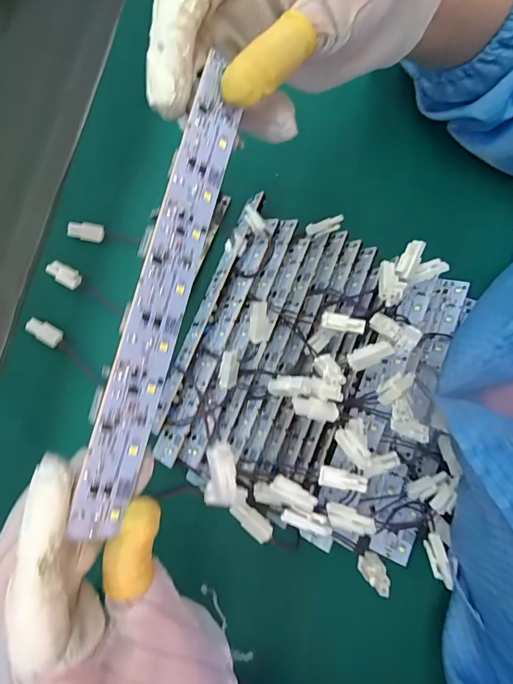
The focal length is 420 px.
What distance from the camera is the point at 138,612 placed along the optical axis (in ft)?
0.510

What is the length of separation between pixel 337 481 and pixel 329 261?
6.13 inches

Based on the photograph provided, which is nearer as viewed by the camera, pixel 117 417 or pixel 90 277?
pixel 117 417

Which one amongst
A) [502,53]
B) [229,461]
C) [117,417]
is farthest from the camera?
[502,53]

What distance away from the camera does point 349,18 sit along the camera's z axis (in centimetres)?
16.5

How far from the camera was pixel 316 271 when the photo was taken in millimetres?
325

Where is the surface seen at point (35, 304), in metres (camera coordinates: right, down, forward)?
(-0.165, -0.029, 0.286)

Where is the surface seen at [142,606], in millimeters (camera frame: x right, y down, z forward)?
(-44, 97, 156)

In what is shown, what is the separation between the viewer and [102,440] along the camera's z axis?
0.480ft

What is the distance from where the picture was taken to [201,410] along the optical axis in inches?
11.70

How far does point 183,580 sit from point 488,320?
0.962ft

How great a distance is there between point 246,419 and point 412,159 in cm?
26.6

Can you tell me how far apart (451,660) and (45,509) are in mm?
269

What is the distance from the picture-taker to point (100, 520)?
0.150 meters

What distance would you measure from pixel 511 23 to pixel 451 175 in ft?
0.373

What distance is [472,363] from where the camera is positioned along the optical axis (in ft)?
0.862

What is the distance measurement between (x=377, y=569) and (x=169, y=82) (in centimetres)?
24.7

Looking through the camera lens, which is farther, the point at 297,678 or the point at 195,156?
the point at 297,678

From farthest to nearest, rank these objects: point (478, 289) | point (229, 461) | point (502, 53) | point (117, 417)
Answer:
point (478, 289) → point (502, 53) → point (229, 461) → point (117, 417)

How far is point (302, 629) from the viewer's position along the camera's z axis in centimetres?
35.2

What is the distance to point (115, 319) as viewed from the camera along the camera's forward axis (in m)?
0.300

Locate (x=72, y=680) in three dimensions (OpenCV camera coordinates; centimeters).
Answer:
(-6.0, 10.7, 13.3)

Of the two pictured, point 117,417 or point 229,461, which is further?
point 229,461
